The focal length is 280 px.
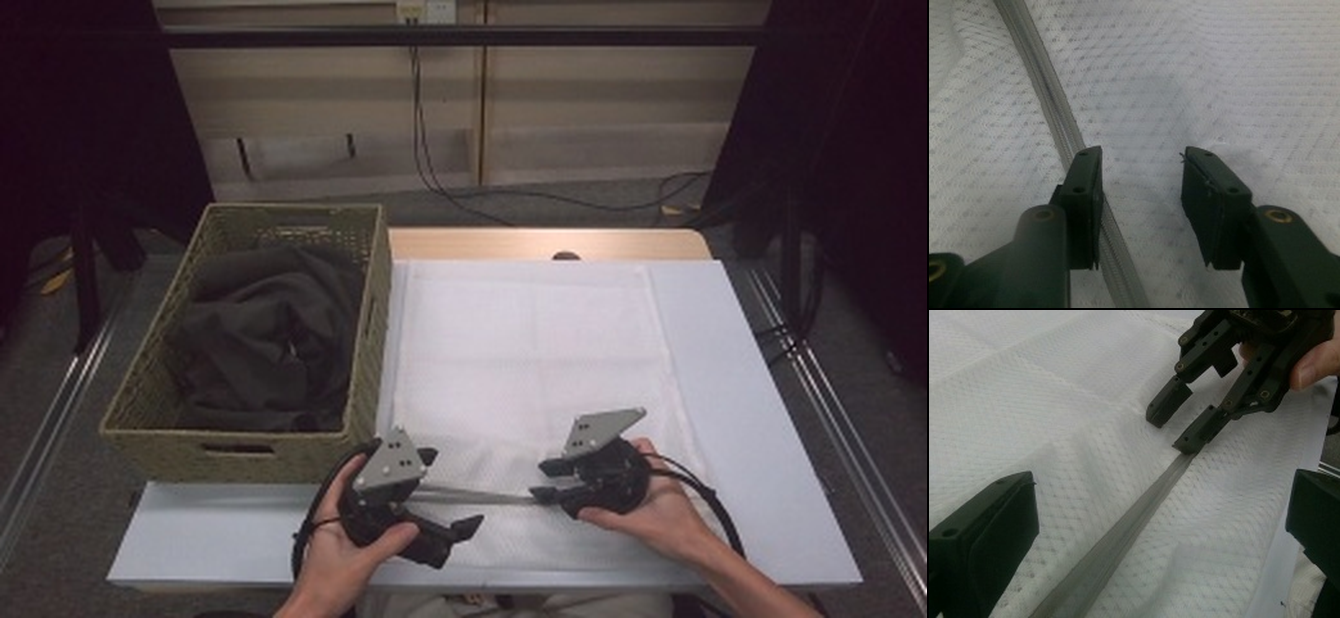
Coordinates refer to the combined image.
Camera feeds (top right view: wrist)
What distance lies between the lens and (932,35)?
14.7cm

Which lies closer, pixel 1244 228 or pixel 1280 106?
pixel 1244 228

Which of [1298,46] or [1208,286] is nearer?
[1208,286]

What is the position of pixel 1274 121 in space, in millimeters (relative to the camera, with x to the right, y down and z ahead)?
(63, -15, 129)

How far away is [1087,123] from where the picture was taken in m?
0.119

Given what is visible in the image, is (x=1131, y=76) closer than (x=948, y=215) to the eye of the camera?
No

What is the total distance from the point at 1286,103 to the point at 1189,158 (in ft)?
0.239

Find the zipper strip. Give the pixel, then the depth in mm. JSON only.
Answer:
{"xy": [1045, 90], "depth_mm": 133}

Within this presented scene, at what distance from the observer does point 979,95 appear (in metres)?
0.129

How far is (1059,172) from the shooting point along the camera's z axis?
101mm

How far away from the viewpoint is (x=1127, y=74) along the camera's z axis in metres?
0.134

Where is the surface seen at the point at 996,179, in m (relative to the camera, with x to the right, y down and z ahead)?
(-0.060, 0.011, 0.117)

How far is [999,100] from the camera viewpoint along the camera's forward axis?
5.13 inches

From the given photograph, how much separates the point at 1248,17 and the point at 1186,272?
137 mm

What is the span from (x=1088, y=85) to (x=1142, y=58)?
0.030 m

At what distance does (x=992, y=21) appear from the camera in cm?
14.9

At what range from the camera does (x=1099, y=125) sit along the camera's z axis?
0.413ft

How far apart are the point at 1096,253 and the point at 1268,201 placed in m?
0.061
